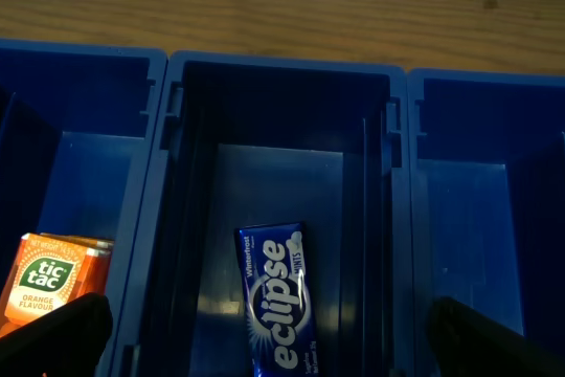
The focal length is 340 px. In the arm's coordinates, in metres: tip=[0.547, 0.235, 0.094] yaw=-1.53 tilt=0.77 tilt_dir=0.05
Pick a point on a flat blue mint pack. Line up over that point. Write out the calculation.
Flat blue mint pack: pixel (278, 293)
Going straight down, the gripper lands at: (273, 294)
Error right in the picture ≈ 0.003 m
Error up in the picture ≈ 0.001 m
Picture right, in the arm's axes = (cos(yaw), sin(yaw)) = (cos(-1.53), sin(-1.53)) = (0.041, -0.999)
Picture up, in the arm's axes = (-sin(yaw), cos(yaw)) = (0.999, 0.041)
Move = error right * picture right + error up * picture up = 0.003 * (0.041, -0.999) + 0.001 * (0.999, 0.041) = (0.001, -0.003) m
Goal = tip + move = (0.547, 0.235) + (0.001, -0.003) = (0.548, 0.232) m
Distance to move = sqrt(0.001^2 + (-0.003)^2) = 0.003 m
Lined up before moving (within 0.02 m)? 0.003 < 0.02, so yes
